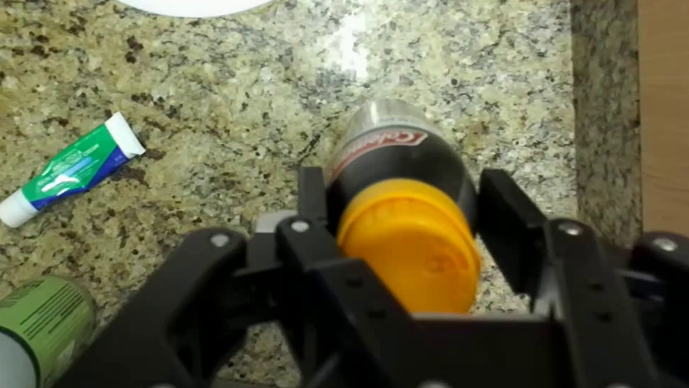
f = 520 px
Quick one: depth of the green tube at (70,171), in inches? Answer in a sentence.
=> Relative to the camera, the green tube at (70,171) sits at a depth of 15.7 in.
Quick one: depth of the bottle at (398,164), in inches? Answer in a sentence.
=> Relative to the camera, the bottle at (398,164) sits at a depth of 5.9 in.
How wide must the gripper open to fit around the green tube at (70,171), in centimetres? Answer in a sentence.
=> A gripper closing on the green tube at (70,171) needs an opening of about 3.3 cm.
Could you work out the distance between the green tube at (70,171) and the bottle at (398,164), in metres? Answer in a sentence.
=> Between the green tube at (70,171) and the bottle at (398,164), the distance is 0.325 m.
